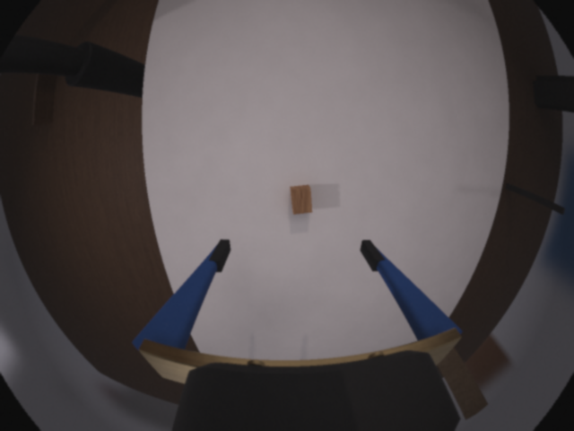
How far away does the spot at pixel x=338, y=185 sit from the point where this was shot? The spot at pixel x=338, y=185 sits about 27.2 centimeters away.
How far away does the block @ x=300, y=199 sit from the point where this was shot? The block @ x=300, y=199 sits about 25.7 centimeters away.
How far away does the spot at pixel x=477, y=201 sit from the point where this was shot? The spot at pixel x=477, y=201 sits about 29.2 centimeters away.
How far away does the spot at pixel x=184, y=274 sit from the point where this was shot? The spot at pixel x=184, y=274 sits about 31.7 centimeters away.
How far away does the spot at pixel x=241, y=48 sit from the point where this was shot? The spot at pixel x=241, y=48 sits about 19.9 centimeters away.
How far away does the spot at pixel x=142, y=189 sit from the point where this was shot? The spot at pixel x=142, y=189 sits about 94.7 centimeters away.
